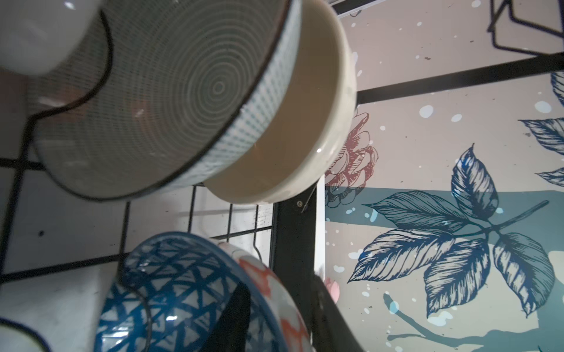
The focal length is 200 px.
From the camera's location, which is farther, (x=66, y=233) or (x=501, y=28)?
(x=501, y=28)

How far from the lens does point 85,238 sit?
0.100 meters

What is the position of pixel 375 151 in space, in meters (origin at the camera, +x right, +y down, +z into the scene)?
(0.218, -0.047, 0.457)

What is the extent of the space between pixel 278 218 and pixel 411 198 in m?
0.345

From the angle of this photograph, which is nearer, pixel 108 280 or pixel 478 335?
pixel 108 280

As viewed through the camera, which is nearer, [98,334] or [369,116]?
[98,334]

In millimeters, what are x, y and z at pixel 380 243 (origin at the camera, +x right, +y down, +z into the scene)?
(229, 151, 456)

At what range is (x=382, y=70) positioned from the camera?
1.471 feet

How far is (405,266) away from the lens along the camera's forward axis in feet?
1.412

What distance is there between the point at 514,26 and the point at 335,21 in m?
0.490

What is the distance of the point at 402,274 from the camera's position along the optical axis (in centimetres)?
43.4

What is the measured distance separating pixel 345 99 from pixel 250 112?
0.051 metres

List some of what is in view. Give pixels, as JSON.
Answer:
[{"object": "cream bowl", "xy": [308, 121]}, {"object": "blue triangle-patterned bowl", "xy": [171, 289]}, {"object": "pale green ringed bowl", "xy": [146, 101]}]

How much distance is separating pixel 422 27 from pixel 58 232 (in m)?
0.594

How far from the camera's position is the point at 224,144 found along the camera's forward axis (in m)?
0.048

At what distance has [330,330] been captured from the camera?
63 mm

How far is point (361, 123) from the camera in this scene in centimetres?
47.3

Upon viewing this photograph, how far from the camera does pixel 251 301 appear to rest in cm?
9.1
